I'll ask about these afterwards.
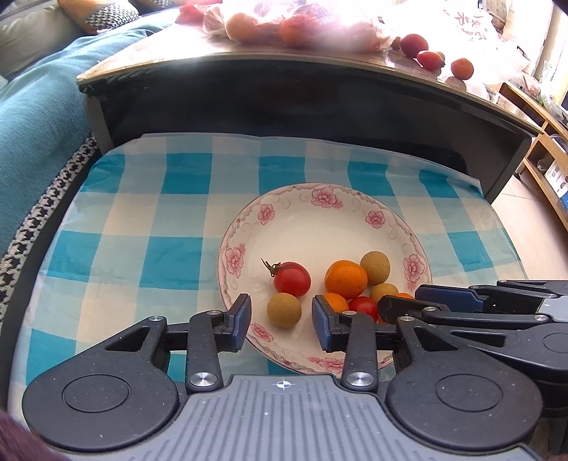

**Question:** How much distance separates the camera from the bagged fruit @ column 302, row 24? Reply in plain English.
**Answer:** It's about 18.5 cm away.

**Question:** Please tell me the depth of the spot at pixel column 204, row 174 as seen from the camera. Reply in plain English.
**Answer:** Somewhere near 29.0 cm.

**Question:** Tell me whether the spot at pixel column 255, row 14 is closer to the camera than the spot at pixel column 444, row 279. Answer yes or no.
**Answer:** Yes

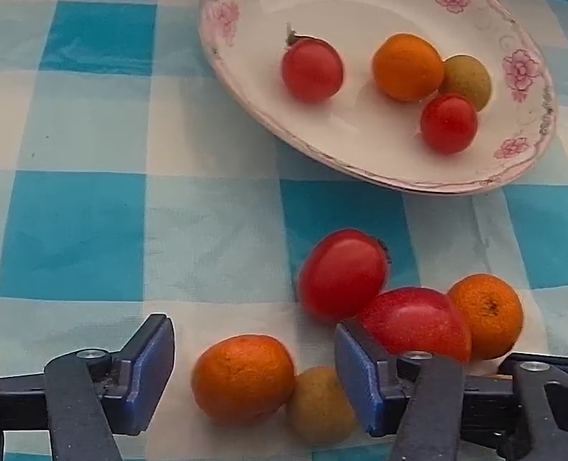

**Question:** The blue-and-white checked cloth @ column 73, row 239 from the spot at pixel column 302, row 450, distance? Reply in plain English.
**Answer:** ~11.4 cm

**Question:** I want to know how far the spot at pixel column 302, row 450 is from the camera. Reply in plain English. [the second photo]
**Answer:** Approximately 17.4 cm.

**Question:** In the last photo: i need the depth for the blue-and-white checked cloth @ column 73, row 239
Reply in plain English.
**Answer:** Close to 19.3 cm.

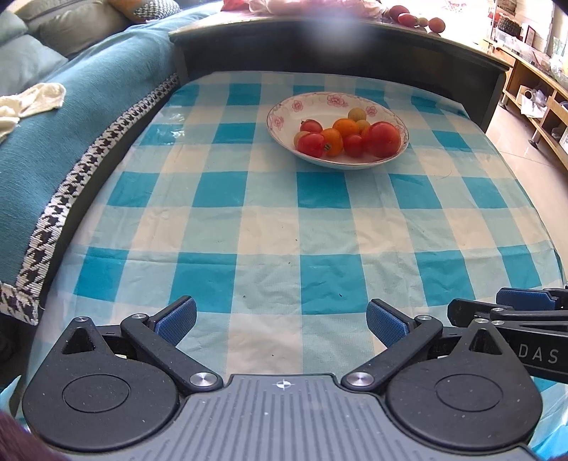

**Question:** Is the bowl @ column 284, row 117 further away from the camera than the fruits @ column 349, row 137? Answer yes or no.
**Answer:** Yes

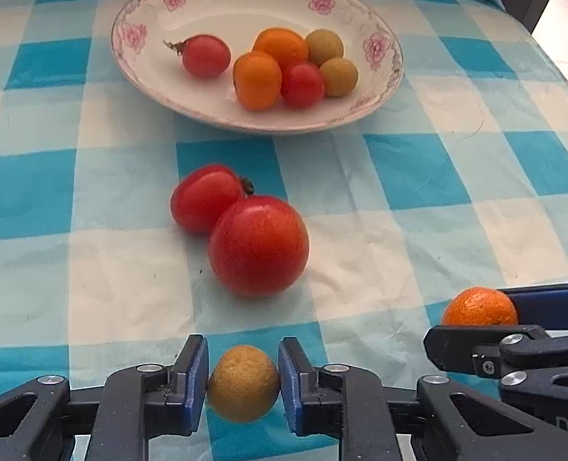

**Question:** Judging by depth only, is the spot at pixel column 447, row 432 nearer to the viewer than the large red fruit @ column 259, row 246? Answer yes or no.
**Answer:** Yes

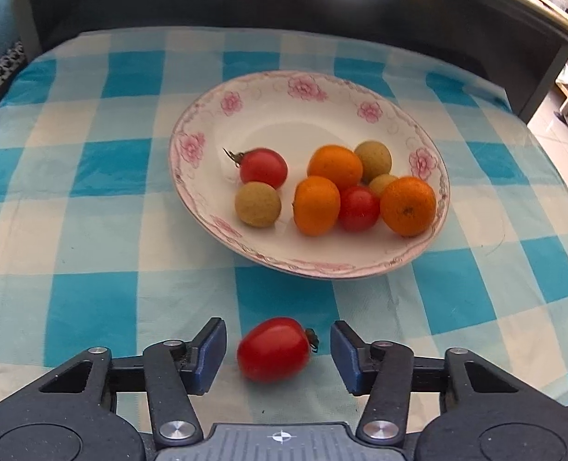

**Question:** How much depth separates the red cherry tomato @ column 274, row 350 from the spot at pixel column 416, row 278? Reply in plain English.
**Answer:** The spot at pixel column 416, row 278 is 5.7 cm farther back.

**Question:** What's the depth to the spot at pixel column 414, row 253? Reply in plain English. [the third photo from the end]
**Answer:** The spot at pixel column 414, row 253 sits about 23.1 cm away.

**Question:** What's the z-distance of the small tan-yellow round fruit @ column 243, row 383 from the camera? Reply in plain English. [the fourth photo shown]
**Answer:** I'd estimate 13.2 cm.

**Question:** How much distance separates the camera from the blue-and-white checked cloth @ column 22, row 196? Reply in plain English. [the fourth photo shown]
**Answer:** Around 20.8 cm.

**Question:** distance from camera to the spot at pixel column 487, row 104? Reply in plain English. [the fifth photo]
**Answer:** Roughly 33.8 cm from the viewpoint.

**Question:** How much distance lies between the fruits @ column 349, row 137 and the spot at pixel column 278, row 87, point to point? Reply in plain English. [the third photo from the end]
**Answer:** roughly 20.8 cm

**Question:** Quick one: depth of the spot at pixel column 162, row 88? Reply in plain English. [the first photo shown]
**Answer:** About 22.4 cm.

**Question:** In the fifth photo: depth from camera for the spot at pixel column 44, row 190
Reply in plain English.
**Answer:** About 19.9 cm from the camera.

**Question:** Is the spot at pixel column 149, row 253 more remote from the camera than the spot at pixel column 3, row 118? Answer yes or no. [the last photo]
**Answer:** No

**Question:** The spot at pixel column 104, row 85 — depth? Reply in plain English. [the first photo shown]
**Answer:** Somewhere near 18.9 cm.

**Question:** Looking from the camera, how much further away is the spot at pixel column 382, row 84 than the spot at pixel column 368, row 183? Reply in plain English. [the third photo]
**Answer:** Looks like 10.3 cm.

